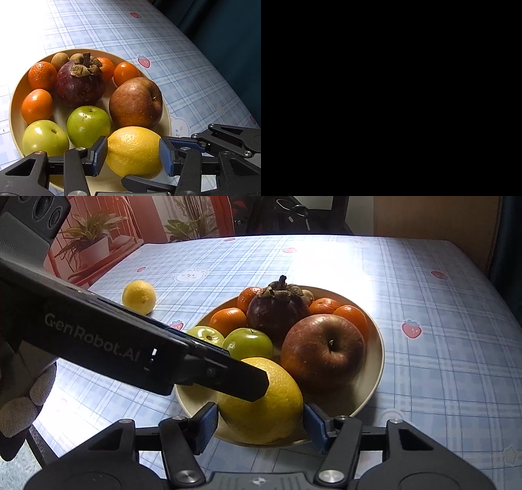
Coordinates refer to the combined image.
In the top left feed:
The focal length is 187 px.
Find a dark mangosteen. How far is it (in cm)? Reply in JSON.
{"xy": [80, 82], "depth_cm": 18.1}
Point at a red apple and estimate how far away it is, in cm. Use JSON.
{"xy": [136, 102], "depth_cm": 19.0}
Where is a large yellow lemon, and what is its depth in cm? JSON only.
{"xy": [133, 153], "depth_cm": 14.3}
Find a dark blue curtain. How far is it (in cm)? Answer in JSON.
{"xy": [260, 14], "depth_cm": 35.3}
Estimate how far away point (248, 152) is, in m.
0.149
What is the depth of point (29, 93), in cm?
18.0
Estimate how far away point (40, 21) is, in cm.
27.3
